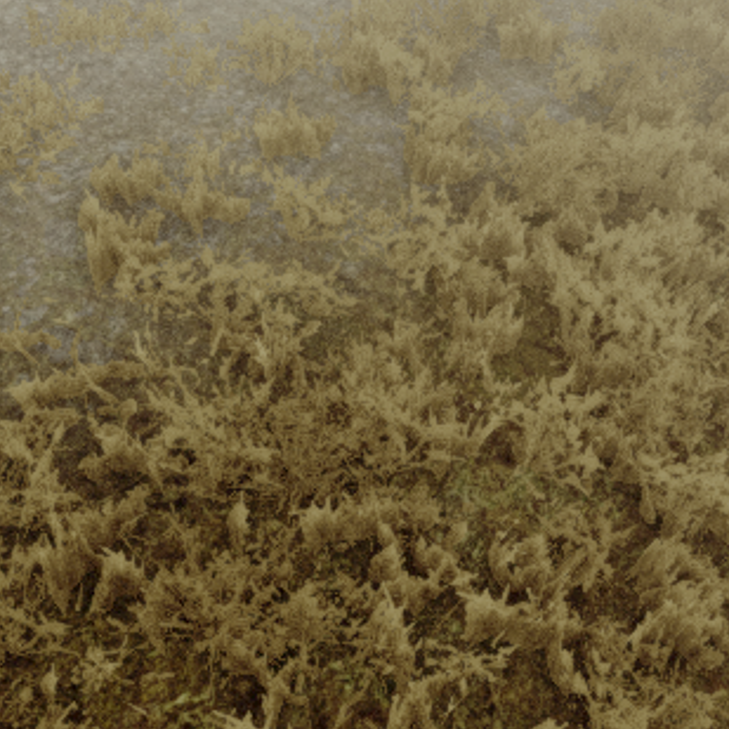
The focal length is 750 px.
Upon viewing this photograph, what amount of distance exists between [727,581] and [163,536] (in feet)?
8.04

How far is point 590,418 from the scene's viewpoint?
374 centimetres

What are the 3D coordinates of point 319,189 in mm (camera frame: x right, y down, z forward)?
(-241, -1003, 4299)

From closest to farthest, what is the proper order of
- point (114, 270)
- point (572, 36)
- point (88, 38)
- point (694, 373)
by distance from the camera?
point (694, 373)
point (114, 270)
point (88, 38)
point (572, 36)

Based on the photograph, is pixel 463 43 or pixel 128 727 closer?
pixel 128 727

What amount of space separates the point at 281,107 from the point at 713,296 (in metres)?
3.19

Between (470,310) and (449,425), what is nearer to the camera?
(449,425)

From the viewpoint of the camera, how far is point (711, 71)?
6089 mm

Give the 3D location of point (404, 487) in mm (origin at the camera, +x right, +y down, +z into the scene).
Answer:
(219, 571, 3810)

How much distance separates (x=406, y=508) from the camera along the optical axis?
3566 millimetres

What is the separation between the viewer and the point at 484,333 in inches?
161

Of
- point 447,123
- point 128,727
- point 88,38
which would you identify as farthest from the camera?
point 88,38

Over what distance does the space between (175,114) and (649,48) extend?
159 inches

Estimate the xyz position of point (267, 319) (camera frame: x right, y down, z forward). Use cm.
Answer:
(-45, -24, 387)

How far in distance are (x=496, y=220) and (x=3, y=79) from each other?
3.19 meters

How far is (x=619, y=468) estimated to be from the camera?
12.4 feet

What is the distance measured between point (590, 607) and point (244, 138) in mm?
3462

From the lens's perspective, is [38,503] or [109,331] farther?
[109,331]

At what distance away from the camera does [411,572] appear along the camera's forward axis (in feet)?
11.7

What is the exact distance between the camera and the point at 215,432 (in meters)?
3.27

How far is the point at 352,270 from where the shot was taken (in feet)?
14.8

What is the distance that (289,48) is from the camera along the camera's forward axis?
5.10 meters

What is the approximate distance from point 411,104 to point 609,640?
3.54m
